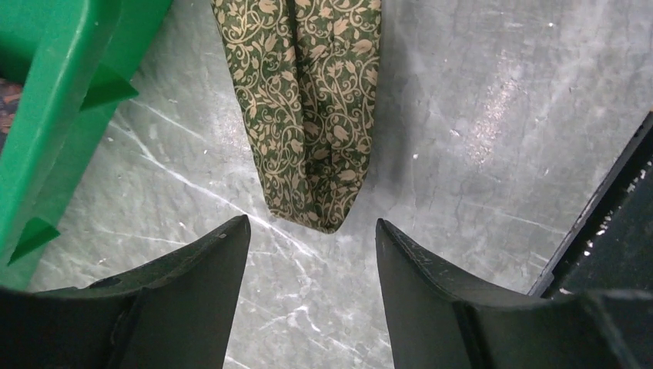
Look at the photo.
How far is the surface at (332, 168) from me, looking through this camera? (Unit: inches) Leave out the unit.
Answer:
6.0
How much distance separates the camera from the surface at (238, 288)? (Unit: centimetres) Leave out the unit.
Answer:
13.1
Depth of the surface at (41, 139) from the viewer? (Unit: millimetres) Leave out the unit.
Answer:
115
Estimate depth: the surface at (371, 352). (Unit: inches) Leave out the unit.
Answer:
8.8
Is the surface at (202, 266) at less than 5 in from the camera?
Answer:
Yes.
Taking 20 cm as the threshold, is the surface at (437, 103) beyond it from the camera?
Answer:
No.
